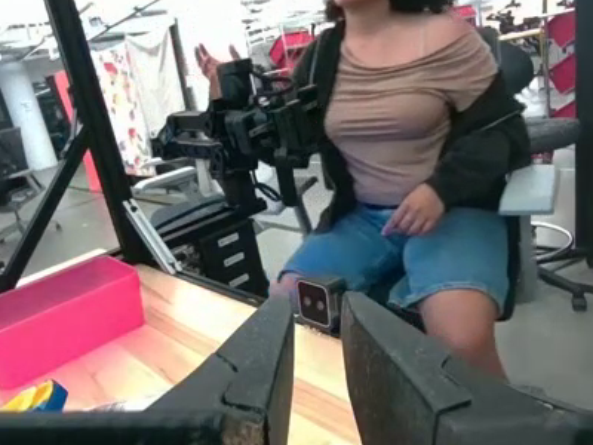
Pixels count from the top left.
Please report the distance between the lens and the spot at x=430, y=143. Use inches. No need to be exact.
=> Roughly 34 inches.
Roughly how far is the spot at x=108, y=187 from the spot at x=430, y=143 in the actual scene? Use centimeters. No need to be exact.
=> They're about 56 centimeters apart.
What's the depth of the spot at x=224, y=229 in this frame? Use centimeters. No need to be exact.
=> Estimated at 88 centimeters.
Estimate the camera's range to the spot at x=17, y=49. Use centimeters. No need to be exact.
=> I'd estimate 305 centimeters.
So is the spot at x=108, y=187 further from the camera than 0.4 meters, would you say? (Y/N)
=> Y
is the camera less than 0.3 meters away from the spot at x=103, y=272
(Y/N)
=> N
